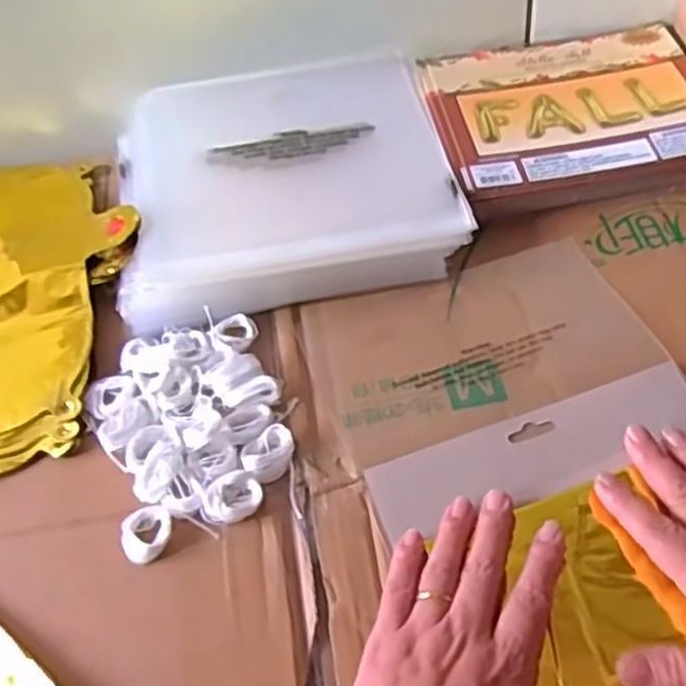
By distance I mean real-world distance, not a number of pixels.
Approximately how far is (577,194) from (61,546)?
39.3cm

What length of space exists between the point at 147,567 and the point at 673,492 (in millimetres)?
273

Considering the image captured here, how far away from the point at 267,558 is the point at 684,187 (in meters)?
0.39

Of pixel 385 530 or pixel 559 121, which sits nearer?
pixel 385 530

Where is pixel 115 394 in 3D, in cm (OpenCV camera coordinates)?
(-13.5, 3.2, 49.1)

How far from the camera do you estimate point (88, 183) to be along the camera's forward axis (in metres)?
0.64

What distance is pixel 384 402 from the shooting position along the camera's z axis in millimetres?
473

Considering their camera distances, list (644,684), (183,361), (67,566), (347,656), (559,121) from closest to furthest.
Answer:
(644,684), (347,656), (67,566), (183,361), (559,121)

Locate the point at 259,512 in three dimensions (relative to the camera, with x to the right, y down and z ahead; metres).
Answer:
(-0.045, 0.092, 0.433)

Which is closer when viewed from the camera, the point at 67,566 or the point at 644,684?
the point at 644,684

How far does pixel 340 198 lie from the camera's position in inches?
21.72

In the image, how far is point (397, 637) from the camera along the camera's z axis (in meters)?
0.36

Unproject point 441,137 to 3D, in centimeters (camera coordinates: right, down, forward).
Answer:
(7.1, -14.7, 58.4)

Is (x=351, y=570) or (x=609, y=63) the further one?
(x=609, y=63)

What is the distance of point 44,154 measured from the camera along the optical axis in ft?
2.25

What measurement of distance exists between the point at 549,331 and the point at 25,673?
340 mm

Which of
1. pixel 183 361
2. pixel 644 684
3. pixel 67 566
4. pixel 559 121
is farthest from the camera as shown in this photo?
pixel 559 121

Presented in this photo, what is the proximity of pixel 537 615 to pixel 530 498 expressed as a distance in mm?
75

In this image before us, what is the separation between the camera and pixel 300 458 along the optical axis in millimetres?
452

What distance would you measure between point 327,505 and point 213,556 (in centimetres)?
6.5

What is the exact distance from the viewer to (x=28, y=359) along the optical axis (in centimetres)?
51.2

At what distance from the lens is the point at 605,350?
47.2 centimetres

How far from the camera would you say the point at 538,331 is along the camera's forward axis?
1.613 feet
